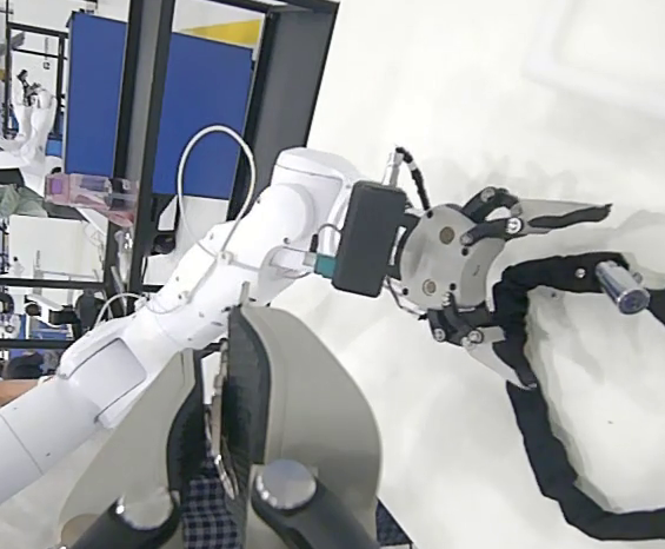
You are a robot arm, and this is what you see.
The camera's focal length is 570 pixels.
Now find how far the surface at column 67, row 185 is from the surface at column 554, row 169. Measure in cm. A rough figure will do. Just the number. 88
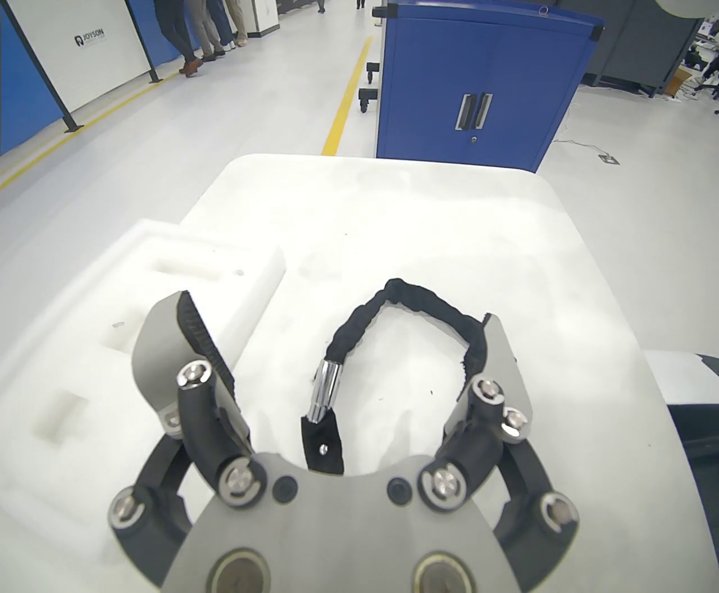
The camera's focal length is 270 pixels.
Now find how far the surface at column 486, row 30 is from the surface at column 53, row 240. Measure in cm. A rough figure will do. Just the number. 215
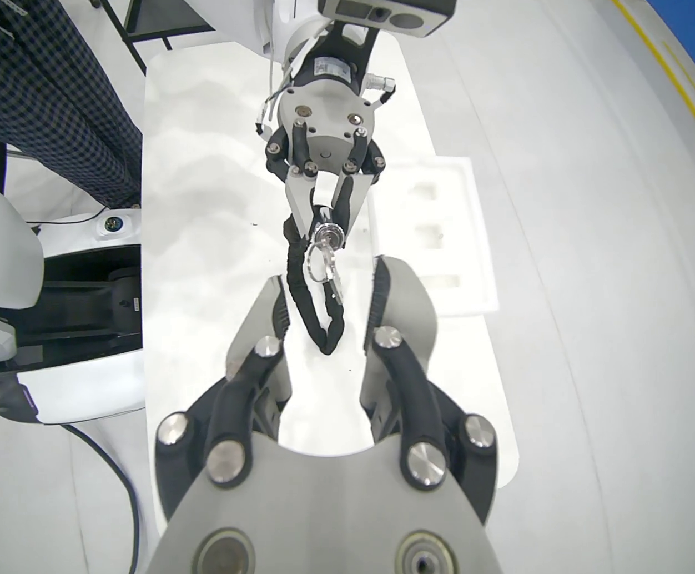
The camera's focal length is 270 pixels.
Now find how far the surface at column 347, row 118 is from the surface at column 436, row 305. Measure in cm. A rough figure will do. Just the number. 35
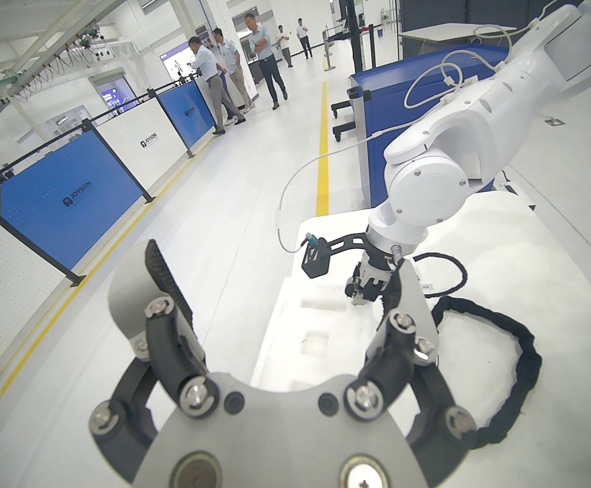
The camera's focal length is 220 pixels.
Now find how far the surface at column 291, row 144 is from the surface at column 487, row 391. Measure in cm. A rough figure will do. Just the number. 306
